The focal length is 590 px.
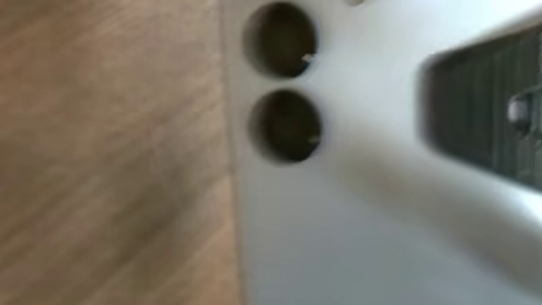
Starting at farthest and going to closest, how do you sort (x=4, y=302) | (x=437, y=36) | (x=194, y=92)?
(x=194, y=92) > (x=4, y=302) > (x=437, y=36)

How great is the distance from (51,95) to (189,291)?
0.227ft

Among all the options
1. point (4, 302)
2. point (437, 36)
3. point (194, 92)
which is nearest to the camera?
point (437, 36)

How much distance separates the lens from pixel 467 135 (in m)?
0.100

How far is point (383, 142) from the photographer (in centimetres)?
10.8

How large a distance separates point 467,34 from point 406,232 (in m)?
0.038

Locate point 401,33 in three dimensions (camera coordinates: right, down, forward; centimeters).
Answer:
(2.4, -2.2, 10.5)

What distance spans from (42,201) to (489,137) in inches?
4.43

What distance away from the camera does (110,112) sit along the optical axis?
166mm

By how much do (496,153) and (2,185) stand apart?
116mm

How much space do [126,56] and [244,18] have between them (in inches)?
2.47

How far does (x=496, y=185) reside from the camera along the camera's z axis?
0.102 m

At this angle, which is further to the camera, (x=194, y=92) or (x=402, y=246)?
(x=194, y=92)

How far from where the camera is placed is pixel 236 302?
195mm

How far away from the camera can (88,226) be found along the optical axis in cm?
16.5

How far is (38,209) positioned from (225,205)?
5.5cm

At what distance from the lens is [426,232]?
107 mm

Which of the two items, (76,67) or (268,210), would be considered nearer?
(268,210)

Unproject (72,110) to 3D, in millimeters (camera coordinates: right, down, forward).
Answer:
(-49, -10, 161)

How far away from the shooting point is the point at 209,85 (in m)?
0.184

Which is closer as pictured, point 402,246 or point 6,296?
point 402,246

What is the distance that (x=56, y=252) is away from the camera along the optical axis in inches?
6.30

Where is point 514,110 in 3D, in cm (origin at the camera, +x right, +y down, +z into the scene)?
(4.2, -0.8, 9.7)
